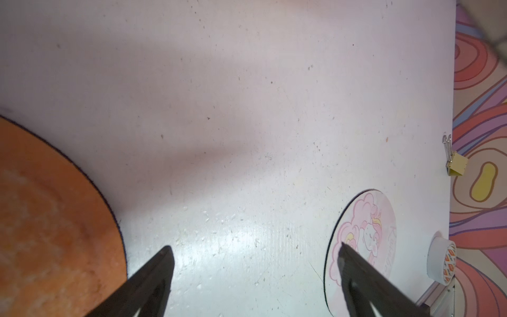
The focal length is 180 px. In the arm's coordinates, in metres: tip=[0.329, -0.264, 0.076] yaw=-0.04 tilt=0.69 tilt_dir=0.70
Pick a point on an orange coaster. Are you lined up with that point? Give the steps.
Orange coaster: pixel (64, 264)
Where the gripper would land if lowered straight down: (216, 220)
Error right in the image ≈ -0.089 m
Error up in the image ≈ -0.006 m
Image right, in the arm's axes = (cos(yaw), sin(yaw)) = (cos(-0.04), sin(-0.04)) = (0.999, -0.040)
Image up, in the arm's axes = (-sin(yaw), cos(yaw)) = (0.040, 0.999)
Move = error right × image right + error up × image up = -0.089 × (0.999, -0.040) + (-0.006) × (0.040, 0.999) = (-0.089, -0.002) m
Target = tip + move = (0.329, -0.264) + (-0.089, -0.002) = (0.240, -0.266) m
Length of the move = √((-0.089)² + (-0.002)²) = 0.089 m
Lined up (within 0.02 m)? 0.089 ≥ 0.02, so no
